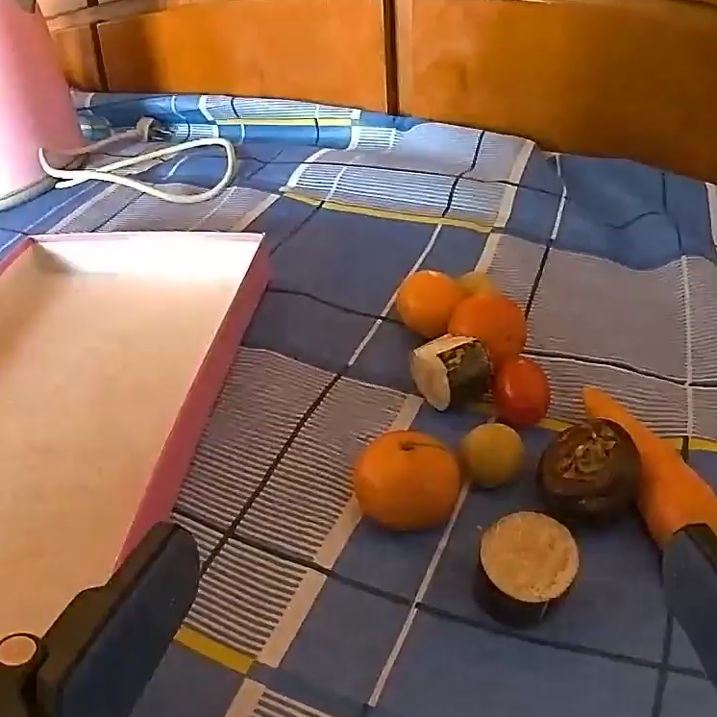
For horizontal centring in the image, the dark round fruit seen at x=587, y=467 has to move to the left.
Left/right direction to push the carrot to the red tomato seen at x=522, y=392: left.
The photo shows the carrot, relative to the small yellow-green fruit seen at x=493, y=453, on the right.
